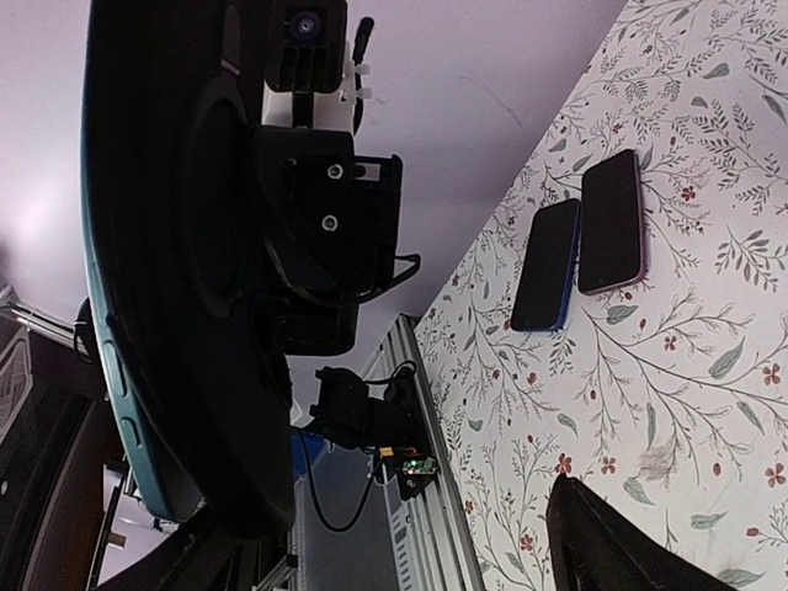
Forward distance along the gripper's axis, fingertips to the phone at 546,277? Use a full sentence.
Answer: The axial distance from the jaws to the phone at 546,277 is 31.6 centimeters.
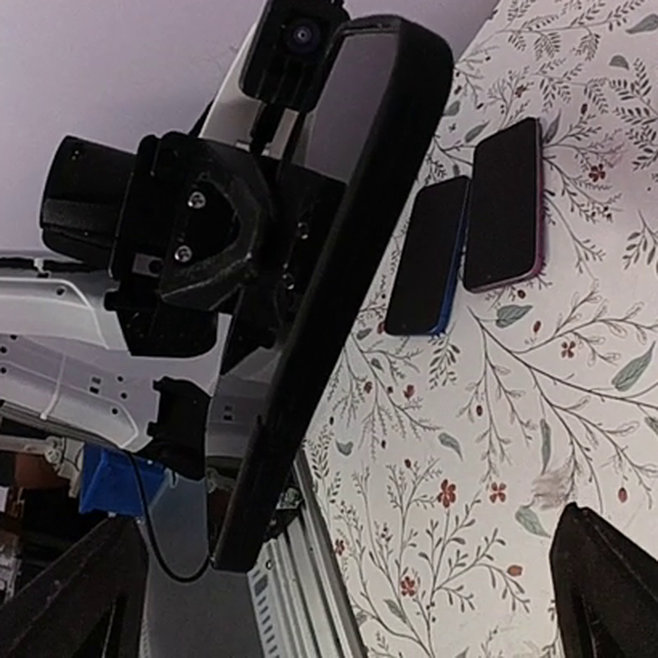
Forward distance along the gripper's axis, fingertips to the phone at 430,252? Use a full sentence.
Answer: The axial distance from the jaws to the phone at 430,252 is 36.7 centimeters.
